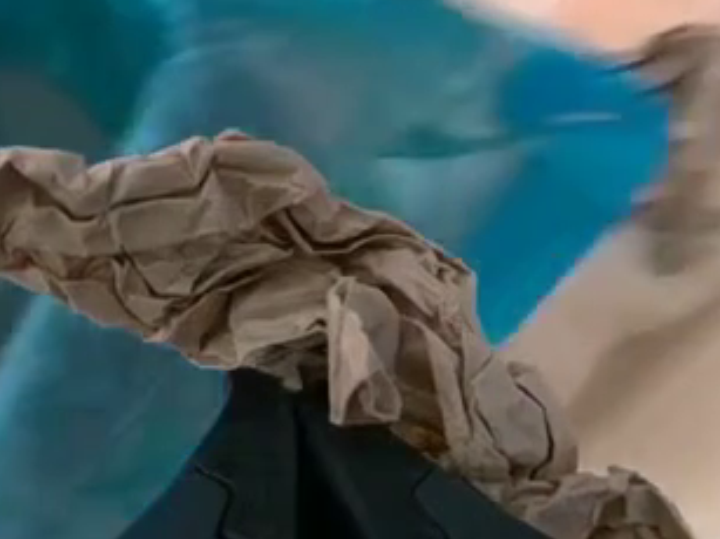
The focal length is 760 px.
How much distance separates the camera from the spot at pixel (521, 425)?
10.3 cm
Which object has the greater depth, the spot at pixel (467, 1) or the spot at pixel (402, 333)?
the spot at pixel (467, 1)
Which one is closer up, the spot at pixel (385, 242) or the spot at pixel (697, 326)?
the spot at pixel (385, 242)
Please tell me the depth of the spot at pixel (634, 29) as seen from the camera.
31.2 cm
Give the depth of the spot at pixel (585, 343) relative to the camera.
30.0 cm
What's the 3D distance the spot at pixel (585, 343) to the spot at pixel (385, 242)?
21.1 cm
